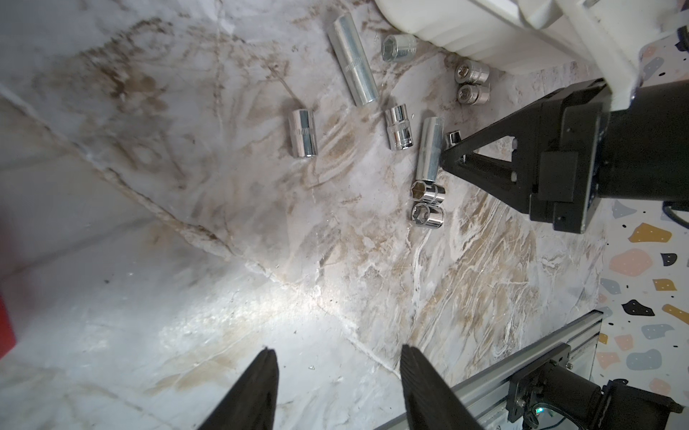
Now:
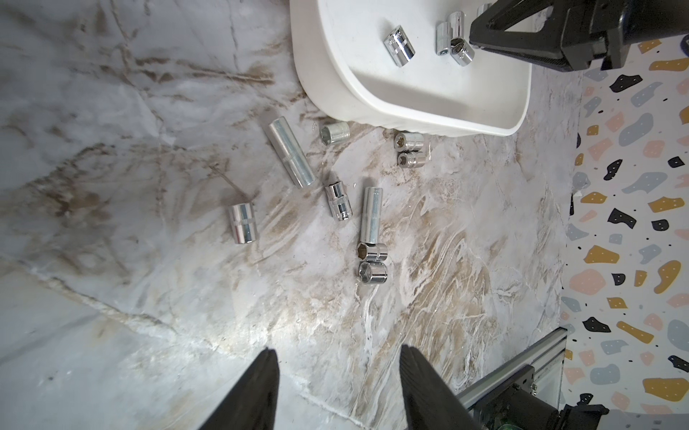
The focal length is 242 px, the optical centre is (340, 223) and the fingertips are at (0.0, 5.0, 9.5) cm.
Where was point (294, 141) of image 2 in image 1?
[359, 45]
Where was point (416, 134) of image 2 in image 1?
[479, 64]
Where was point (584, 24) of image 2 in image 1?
out of view
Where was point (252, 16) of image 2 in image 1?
out of view
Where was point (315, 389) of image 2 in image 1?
[362, 335]
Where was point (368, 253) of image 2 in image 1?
[425, 192]
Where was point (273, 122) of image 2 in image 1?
[338, 19]
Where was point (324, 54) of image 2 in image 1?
out of view
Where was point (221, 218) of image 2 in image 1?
[279, 130]
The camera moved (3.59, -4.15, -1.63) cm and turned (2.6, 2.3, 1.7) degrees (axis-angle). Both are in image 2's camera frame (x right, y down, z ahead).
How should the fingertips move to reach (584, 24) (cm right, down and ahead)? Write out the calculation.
In image 1: out of view, so can't triangulate
Estimated depth ≈ 14.7 cm
Right of the camera ≈ 14.8 cm
Down from the camera ≈ -11.4 cm
From the fingertips = (right, down, depth) - fingertips = (14.8, -11.4, 14.7) - (0.0, 5.0, 9.5) = (14.8, -16.4, 5.2) cm
If I closed now, would that point be between the fingertips? no
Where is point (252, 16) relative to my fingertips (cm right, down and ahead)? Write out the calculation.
In image 1: out of view, so can't triangulate
Estimated depth ≈ 16.3 cm
Right of the camera ≈ -5.9 cm
Down from the camera ≈ -13.1 cm
From the fingertips = (right, down, depth) - fingertips = (-5.9, -13.1, 16.3) - (0.0, 5.0, 9.5) = (-5.9, -18.1, 6.8) cm
If I closed now, would that point be between the fingertips? no
